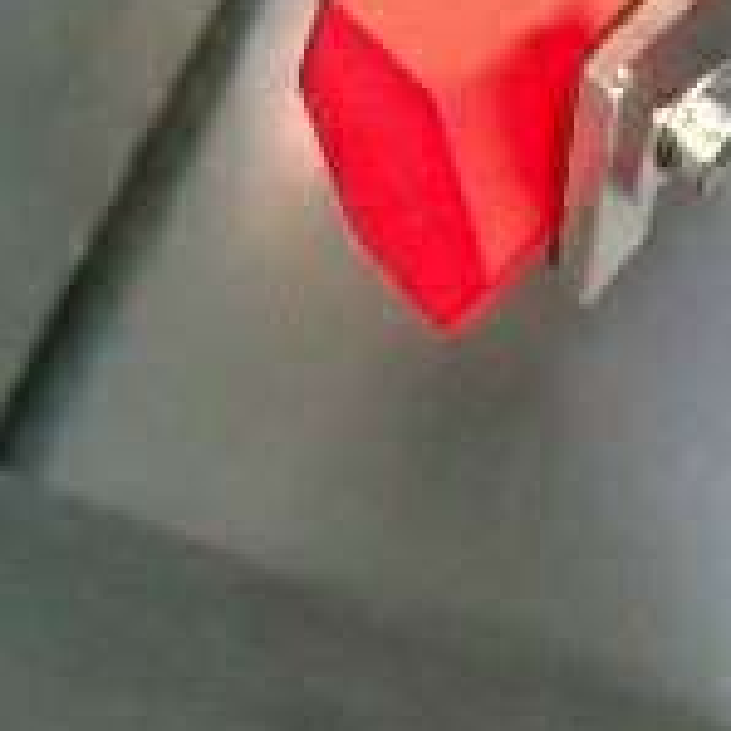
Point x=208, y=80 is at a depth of 223 mm.
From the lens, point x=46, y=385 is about 183 mm away.
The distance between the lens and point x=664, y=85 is 100 mm.
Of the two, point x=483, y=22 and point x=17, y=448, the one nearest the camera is point x=483, y=22.
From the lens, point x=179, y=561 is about 145 mm away.
